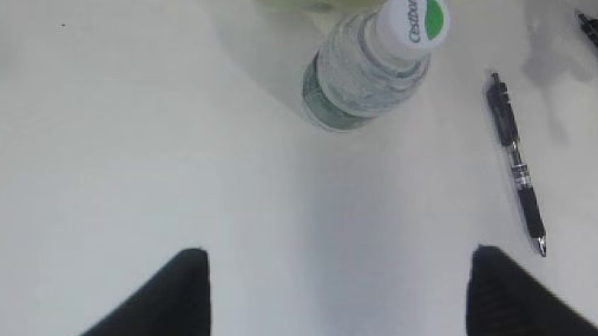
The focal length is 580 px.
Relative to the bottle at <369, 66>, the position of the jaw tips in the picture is lower.
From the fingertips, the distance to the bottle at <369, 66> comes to 19 cm.
